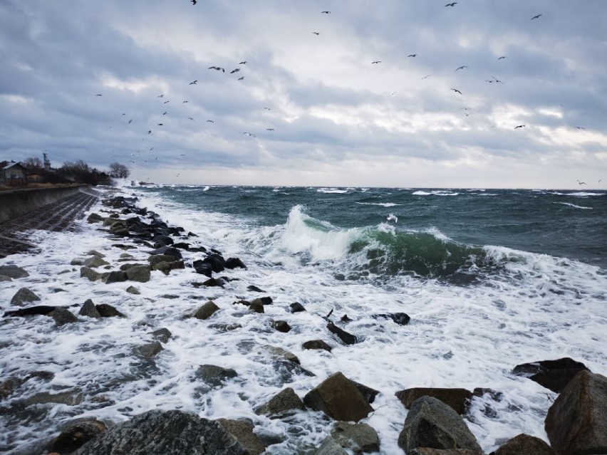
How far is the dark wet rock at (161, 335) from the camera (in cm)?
472.7
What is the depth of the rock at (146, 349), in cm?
427.0
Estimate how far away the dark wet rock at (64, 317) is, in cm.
488.3
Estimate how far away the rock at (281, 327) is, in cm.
549.2
